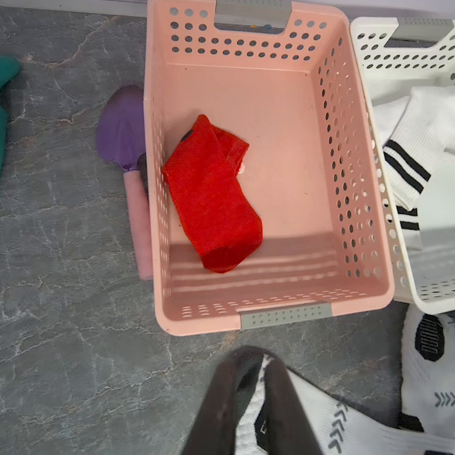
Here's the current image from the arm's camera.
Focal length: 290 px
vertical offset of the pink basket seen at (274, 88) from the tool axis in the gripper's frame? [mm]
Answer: For the arm to point straight at the pink basket seen at (274, 88), its up/down shift in the gripper frame is 51 millimetres up.
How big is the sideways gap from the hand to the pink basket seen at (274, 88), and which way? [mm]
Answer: Roughly 39 millimetres to the right for the pink basket seen at (274, 88).
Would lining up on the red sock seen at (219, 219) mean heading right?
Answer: nope
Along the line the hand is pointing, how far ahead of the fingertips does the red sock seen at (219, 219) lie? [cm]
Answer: The red sock seen at (219, 219): 21 centimetres.
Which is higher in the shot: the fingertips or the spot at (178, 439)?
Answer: The fingertips are higher in the shot.
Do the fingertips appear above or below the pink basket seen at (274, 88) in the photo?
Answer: The fingertips appear below the pink basket seen at (274, 88) in the photo.
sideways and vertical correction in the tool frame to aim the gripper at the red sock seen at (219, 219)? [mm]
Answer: The sideways and vertical offset from the gripper's axis to the red sock seen at (219, 219) is 26 millimetres to the left and 55 millimetres down.
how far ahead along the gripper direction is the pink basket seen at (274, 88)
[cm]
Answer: 34 centimetres ahead.
